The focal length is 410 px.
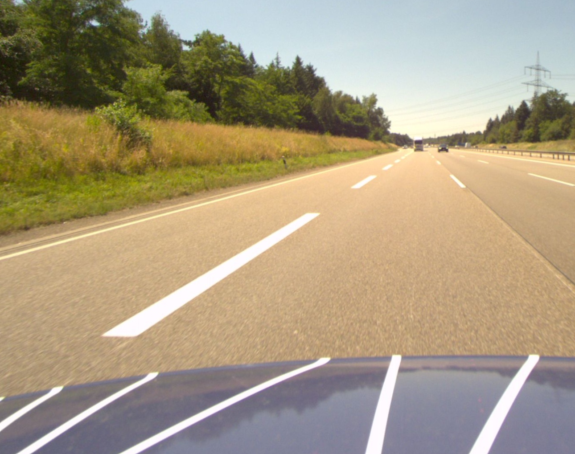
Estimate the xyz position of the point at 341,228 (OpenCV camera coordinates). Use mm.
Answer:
(1161, 25, 8405)

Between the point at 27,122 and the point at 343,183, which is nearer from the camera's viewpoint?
the point at 27,122

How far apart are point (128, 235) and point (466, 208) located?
7483 mm

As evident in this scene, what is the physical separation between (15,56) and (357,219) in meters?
29.4

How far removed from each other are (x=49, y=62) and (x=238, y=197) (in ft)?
68.9

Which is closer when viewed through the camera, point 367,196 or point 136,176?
point 367,196

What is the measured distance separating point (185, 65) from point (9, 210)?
46.6 metres

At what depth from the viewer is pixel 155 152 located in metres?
17.2

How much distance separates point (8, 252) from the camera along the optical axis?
28.4ft

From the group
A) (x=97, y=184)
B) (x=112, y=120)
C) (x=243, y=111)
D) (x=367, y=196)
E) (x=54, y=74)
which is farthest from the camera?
(x=243, y=111)

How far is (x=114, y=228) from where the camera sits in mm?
10487

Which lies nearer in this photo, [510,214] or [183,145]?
[510,214]

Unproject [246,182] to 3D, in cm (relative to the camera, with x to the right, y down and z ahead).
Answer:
(-156, -204, 1894)

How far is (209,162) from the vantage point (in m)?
20.1

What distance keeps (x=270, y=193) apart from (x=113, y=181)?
15.8ft

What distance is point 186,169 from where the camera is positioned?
17.8 m

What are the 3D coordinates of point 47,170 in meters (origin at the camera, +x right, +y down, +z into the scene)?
(-6.09, -1.67, 12.86)

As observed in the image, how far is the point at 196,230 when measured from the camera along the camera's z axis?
9385 mm

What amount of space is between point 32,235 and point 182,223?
262 centimetres

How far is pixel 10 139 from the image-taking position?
12803 millimetres

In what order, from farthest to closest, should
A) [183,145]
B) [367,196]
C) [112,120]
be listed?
[183,145] > [112,120] > [367,196]

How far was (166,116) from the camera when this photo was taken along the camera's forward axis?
35645mm

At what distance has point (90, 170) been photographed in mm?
14191
